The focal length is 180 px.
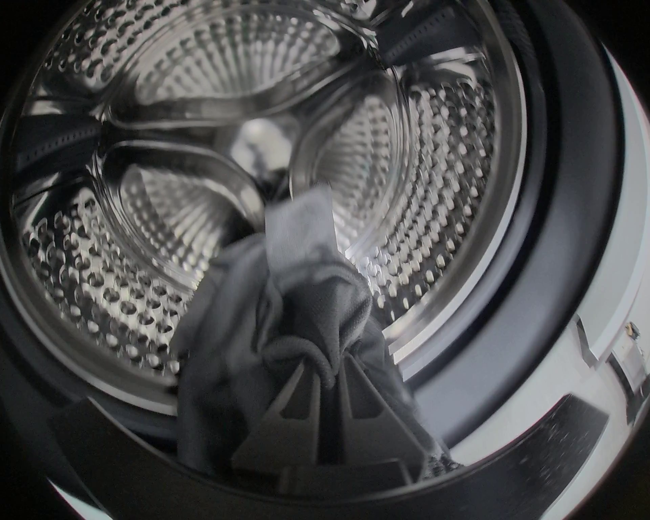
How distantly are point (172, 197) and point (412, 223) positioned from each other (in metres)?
0.358

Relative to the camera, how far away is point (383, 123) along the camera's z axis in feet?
0.791

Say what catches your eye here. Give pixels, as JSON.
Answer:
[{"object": "white label", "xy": [299, 226]}]

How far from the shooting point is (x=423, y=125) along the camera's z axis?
0.204 metres

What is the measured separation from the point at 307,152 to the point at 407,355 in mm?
244

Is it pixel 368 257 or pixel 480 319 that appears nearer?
pixel 480 319

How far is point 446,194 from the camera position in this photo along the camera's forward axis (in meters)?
0.206

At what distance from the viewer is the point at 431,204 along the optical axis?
230 millimetres

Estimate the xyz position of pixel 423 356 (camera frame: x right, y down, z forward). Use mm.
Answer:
(73, 71, 108)

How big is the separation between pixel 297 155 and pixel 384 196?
18.0cm

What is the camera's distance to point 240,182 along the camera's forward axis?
0.193m

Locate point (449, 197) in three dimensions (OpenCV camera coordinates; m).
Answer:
(0.171, -0.085, 0.203)

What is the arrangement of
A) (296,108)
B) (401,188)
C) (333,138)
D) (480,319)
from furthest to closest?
(401,188) → (333,138) → (296,108) → (480,319)

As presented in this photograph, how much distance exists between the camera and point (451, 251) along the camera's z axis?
19.7cm

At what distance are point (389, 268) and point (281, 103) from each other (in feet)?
0.928

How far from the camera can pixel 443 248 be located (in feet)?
0.687

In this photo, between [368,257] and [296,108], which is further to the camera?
[368,257]

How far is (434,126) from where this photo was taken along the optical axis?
0.187 m
